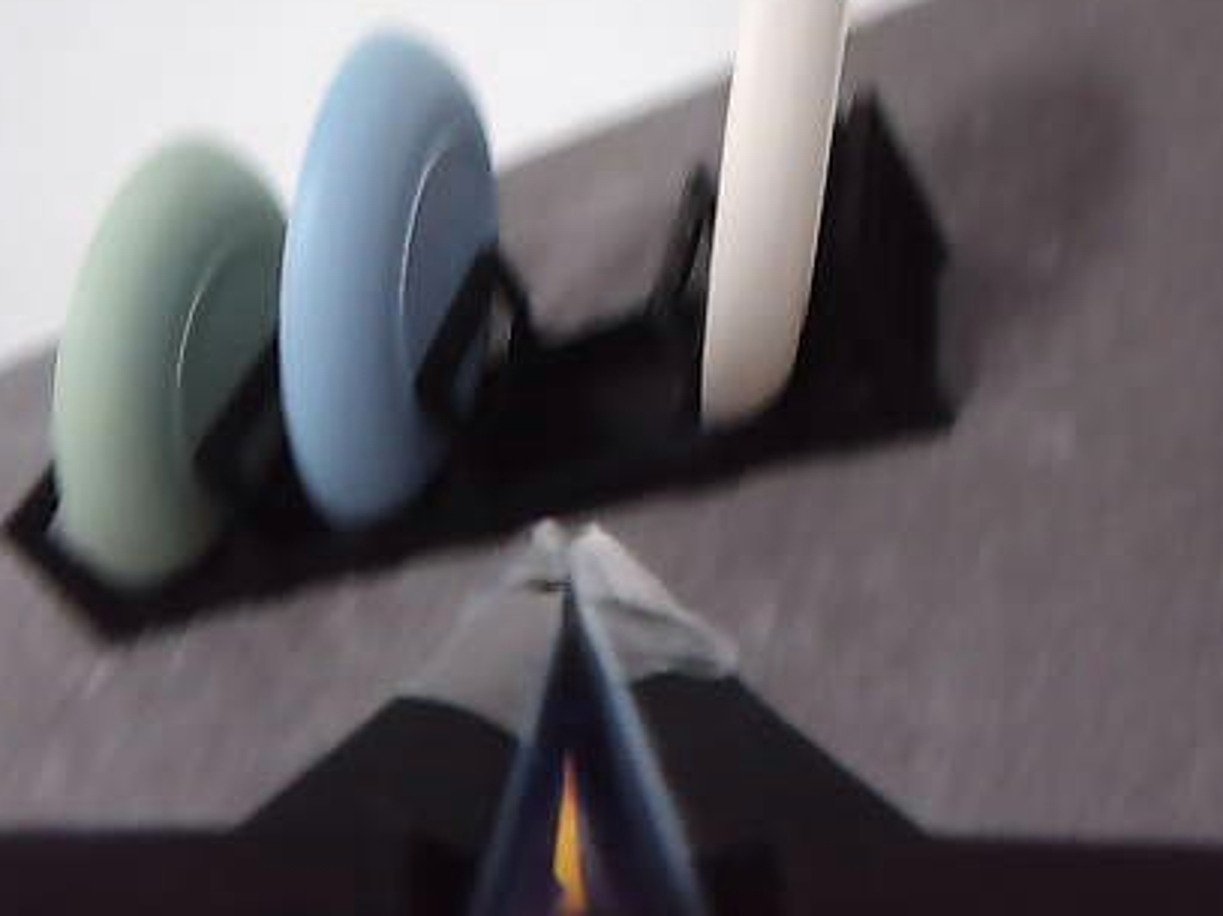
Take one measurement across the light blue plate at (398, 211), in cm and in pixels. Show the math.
Actual span ≈ 17.5 cm
Opposite edges: (324, 516), (434, 51)
Span in pixels = √((434 - 324)² + (516 - 51)²) = 478 px
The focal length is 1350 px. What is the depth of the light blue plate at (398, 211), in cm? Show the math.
Distance = focal length · actual span / span in pixels = 1350 · 17.5 / 478 = 49.4 cm
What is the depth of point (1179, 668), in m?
0.335
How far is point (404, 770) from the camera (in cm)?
8.7
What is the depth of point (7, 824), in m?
0.547
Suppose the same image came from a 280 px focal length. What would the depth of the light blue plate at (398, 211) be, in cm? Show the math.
Distance = focal length · actual span / span in pixels = 280 · 17.5 / 478 = 10.3 cm
